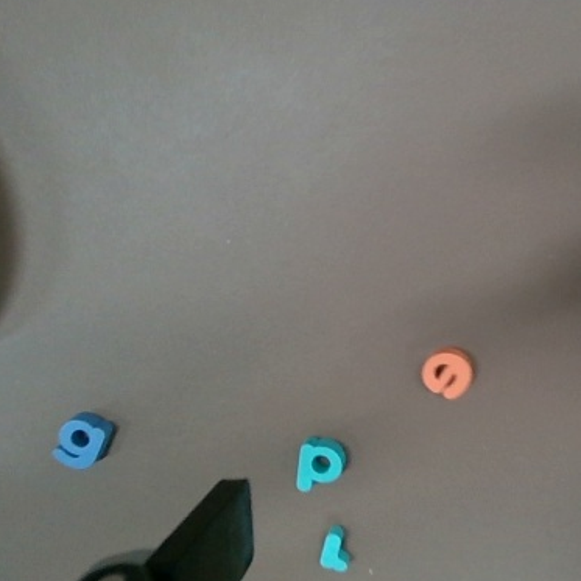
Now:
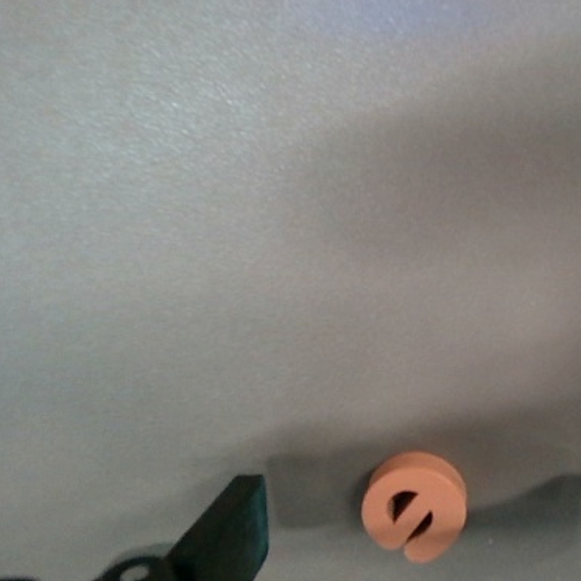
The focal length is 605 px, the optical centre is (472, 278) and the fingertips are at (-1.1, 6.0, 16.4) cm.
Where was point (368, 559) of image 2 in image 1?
[420, 393]
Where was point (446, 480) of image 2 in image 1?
[464, 362]
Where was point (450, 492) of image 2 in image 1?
[467, 367]
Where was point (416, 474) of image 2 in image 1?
[450, 357]
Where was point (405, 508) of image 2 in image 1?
[442, 372]
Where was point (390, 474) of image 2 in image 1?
[436, 356]
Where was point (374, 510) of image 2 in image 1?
[427, 371]
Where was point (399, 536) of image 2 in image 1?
[439, 385]
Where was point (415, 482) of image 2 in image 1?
[449, 360]
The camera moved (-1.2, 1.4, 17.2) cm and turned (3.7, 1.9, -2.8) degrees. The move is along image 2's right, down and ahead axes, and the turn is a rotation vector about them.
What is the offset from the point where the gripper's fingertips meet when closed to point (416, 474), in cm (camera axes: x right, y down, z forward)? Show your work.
In image 1: (450, 357)
Lens distortion: small
With the camera's turn undone = (450, 357) rotated by (-3.7, -1.9, 2.8) degrees = (425, 396)
Parallax in y = 396 - 474 = -78 px
Pixels from centre = 396 - 278 = 118 px
Depth = (focal length × move down - pixels from centre × move ahead) / parallax = (605 × 1.4 - 118 × 17.2) / (-78) = (847 - 2029.6) / (-78) = -1182.6 / (-78) = 15.2 cm
Right of the camera = (x - centre x) × depth / focal length = (416 - 472) × 15.2 / 605 = -1.4 cm
Down from the camera = (y - centre y) × depth / focal length = (474 - 278) × 15.2 / 605 = 4.9 cm
From the fingertips = (right, down, depth) - fingertips = (-1.4, 4.9, 15.2) - (-1.1, 6.0, 16.4) = (-0.3, -1.1, -1.2) cm
Is that point where the fingertips would close? maybe
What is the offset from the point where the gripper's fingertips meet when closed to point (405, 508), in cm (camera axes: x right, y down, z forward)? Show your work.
In image 1: (442, 372)
Lens distortion: small
With the camera's turn undone = (442, 372) rotated by (-3.7, -1.9, 2.8) degrees = (416, 411)
Parallax in y = 411 - 508 = -97 px
Pixels from centre = 411 - 278 = 133 px
Depth = (focal length × move down - pixels from centre × move ahead) / parallax = (605 × 1.4 - 133 × 17.2) / (-97) = (847 - 2287.6) / (-97) = -1440.6 / (-97) = 14.9 cm
Right of the camera = (x - centre x) × depth / focal length = (405 - 472) × 14.9 / 605 = -1.7 cm
Down from the camera = (y - centre y) × depth / focal length = (508 - 278) × 14.9 / 605 = 5.7 cm
From the fingertips = (right, down, depth) - fingertips = (-1.7, 5.7, 14.9) - (-1.1, 6.0, 16.4) = (-0.6, -0.3, -1.5) cm
Is that point where the fingertips would close? yes
